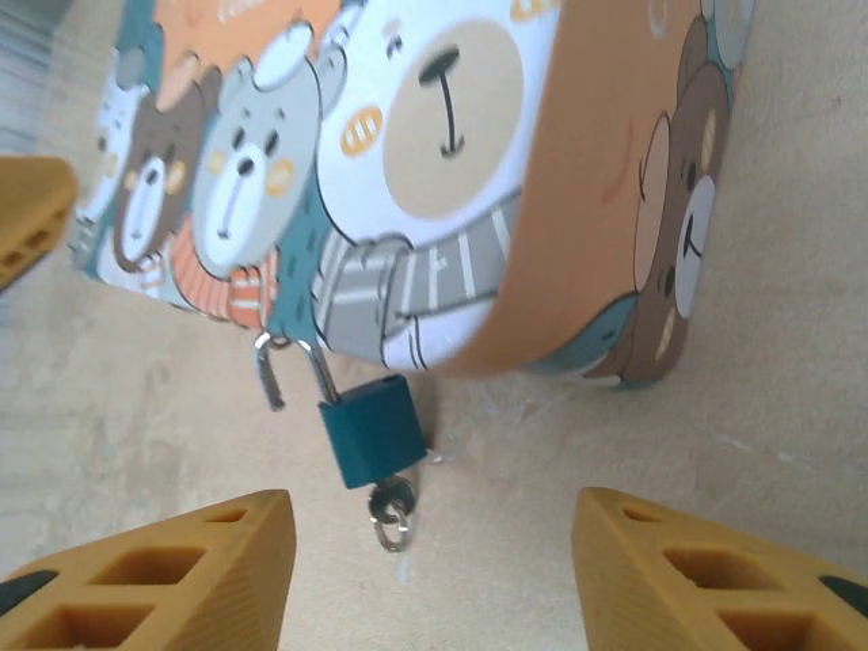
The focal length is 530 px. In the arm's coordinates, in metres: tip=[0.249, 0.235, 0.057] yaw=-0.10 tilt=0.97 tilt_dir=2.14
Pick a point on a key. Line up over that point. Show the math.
Key: pixel (387, 507)
Going straight down, the gripper lands at: (559, 508)
Gap right in the image ≈ -0.054 m
Gap up in the image ≈ -0.002 m
Image right, in the arm's axes = (cos(yaw), sin(yaw)) = (cos(-0.10), sin(-0.10)) = (0.995, -0.100)
Image up, in the arm's axes = (-sin(yaw), cos(yaw)) = (0.100, 0.995)
Move = gap right × image right + gap up × image up = -0.054 × (0.995, -0.100) + (-0.002) × (0.100, 0.995) = (-0.054, 0.003) m
Target = tip + move = (0.249, 0.235) + (-0.054, 0.003) = (0.195, 0.238) m
Distance to move = √((-0.054)² + 0.003²) = 0.054 m
Lined up before moving (within 0.02 m)? 0.054 ≥ 0.02, so no
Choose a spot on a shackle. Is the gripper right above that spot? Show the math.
Shackle: pixel (288, 365)
Going straight down, the gripper lands at: (559, 508)
Gap right in the image ≈ -0.112 m
Gap up in the image ≈ 0.047 m
Image right, in the arm's axes = (cos(yaw), sin(yaw)) = (cos(-0.10), sin(-0.10)) = (0.995, -0.100)
Image up, in the arm's axes = (-sin(yaw), cos(yaw)) = (0.100, 0.995)
Move = gap right × image right + gap up × image up = -0.112 × (0.995, -0.100) + 0.047 × (0.100, 0.995) = (-0.107, 0.058) m
Target = tip + move = (0.249, 0.235) + (-0.107, 0.058) = (0.142, 0.293) m
Distance to move = √((-0.107)² + 0.058²) = 0.122 m
Lined up (within 0.02 m)? 0.122 ≥ 0.02, so no
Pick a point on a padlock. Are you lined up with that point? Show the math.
Padlock: pixel (370, 427)
Going straight down, the gripper lands at: (559, 508)
Gap right in the image ≈ -0.043 m
Gap up in the image ≈ 0.020 m
Image right, in the arm's axes = (cos(yaw), sin(yaw)) = (cos(-0.10), sin(-0.10)) = (0.995, -0.100)
Image up, in the arm's axes = (-sin(yaw), cos(yaw)) = (0.100, 0.995)
Move = gap right × image right + gap up × image up = -0.043 × (0.995, -0.100) + 0.020 × (0.100, 0.995) = (-0.041, 0.024) m
Target = tip + move = (0.249, 0.235) + (-0.041, 0.024) = (0.208, 0.259) m
Distance to move = √((-0.041)² + 0.024²) = 0.048 m
Lined up (within 0.02 m)? 0.048 ≥ 0.02, so no
